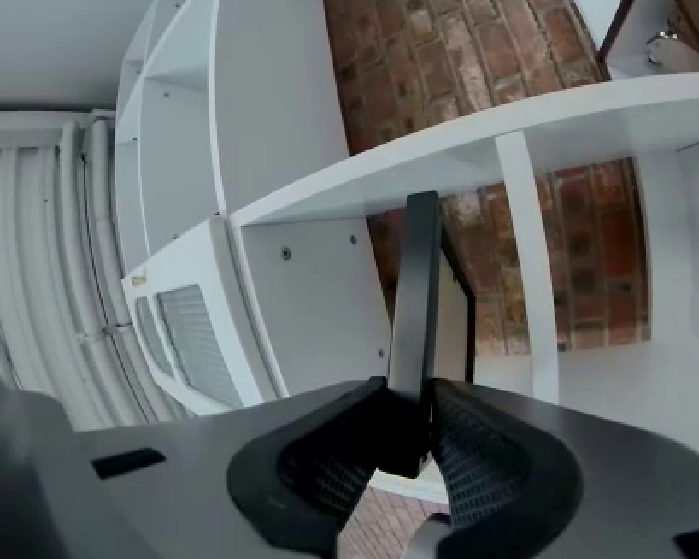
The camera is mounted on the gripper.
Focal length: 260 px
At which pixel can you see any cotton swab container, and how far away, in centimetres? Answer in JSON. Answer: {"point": null, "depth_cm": null}
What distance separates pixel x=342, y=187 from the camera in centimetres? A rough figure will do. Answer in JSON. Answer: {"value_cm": 18}
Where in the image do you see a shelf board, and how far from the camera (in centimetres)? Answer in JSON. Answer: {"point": [575, 120], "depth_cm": 8}
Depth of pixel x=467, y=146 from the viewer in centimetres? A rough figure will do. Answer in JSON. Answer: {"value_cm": 12}
